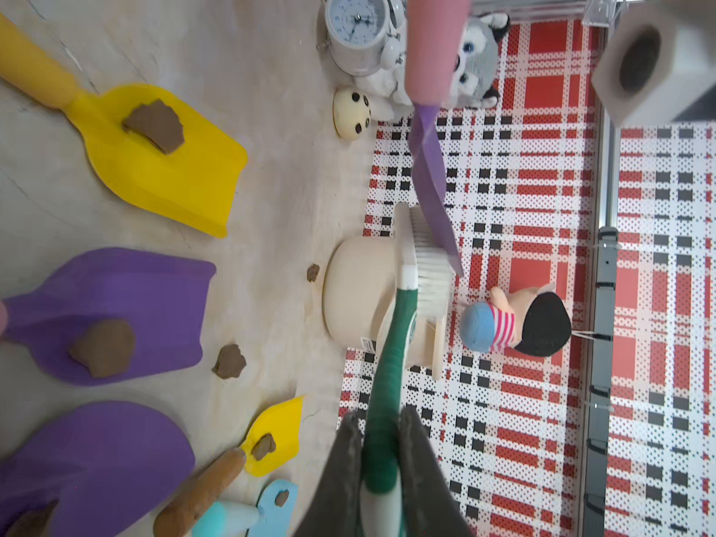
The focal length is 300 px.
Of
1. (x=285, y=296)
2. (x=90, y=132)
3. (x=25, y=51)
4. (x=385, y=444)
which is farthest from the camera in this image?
(x=285, y=296)

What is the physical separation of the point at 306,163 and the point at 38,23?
24.7cm

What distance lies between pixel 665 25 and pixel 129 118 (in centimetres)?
24.3

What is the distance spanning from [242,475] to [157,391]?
0.156m

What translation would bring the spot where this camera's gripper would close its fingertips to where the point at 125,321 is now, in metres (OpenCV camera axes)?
(-0.138, -0.022, 0.084)

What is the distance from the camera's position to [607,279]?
1.594ft

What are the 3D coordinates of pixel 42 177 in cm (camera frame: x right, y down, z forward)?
(-14.6, -4.0, 15.0)

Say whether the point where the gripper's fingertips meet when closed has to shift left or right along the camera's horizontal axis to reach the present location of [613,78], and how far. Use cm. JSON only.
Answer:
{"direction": "right", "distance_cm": 9.9}

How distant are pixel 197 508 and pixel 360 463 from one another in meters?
0.214

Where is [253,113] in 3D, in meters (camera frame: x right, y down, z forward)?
(-0.094, -0.132, 0.280)

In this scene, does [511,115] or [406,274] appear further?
[511,115]

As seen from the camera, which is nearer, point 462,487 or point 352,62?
point 352,62

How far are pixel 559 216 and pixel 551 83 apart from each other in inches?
10.28

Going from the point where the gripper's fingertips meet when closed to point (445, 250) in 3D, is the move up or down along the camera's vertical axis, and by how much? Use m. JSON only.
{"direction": "up", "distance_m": 0.058}

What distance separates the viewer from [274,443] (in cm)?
34.1

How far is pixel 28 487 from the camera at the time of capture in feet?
0.502

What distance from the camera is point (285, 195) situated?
1.120ft

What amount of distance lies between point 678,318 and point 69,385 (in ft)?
2.504

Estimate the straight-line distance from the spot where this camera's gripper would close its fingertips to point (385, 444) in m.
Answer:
0.016

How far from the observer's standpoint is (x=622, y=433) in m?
0.486

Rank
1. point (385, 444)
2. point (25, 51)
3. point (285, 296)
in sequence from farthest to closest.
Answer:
point (285, 296), point (25, 51), point (385, 444)

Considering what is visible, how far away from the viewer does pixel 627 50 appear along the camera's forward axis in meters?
0.110

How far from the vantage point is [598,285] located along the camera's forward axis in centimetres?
48.7

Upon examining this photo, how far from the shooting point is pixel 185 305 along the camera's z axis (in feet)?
0.706

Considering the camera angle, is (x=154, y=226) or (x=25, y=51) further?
(x=154, y=226)

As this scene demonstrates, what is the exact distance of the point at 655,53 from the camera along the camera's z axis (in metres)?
0.097

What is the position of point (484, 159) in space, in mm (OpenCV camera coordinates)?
(271, -218, 621)
